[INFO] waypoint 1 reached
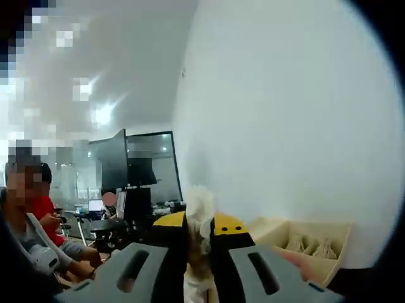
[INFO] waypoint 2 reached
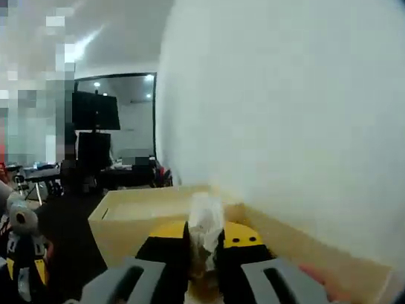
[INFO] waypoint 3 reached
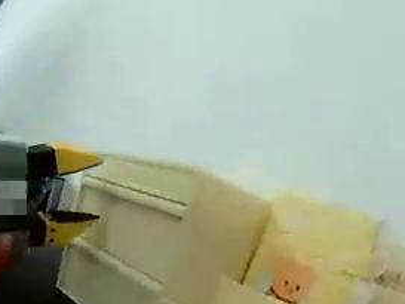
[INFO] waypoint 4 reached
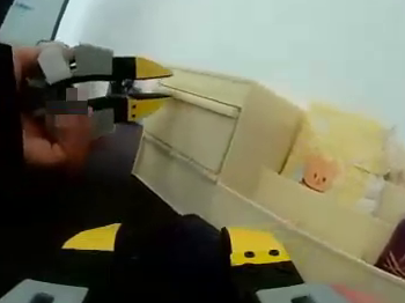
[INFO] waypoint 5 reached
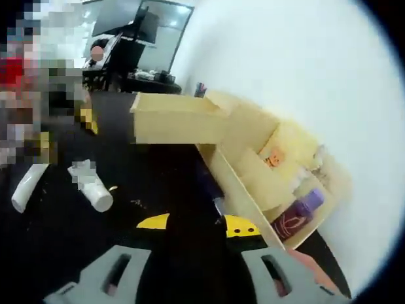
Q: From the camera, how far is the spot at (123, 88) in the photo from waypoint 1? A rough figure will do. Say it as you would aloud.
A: Five feet
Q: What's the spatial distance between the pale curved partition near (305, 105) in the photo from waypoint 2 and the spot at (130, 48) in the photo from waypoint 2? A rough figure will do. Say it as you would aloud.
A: Eight feet
